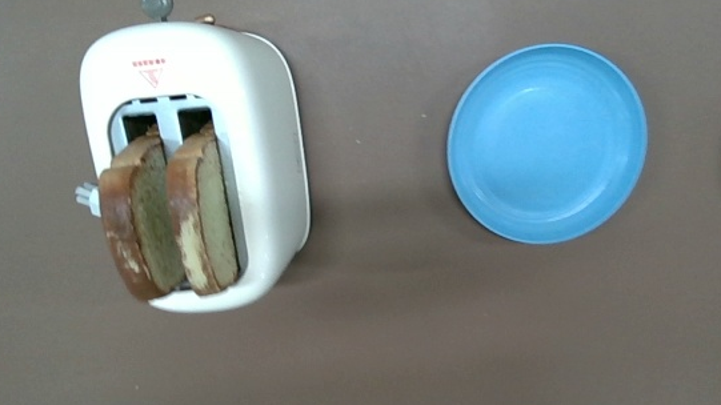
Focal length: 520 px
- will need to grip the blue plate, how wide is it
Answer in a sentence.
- The physical width of the blue plate comes out to 7.8 inches.
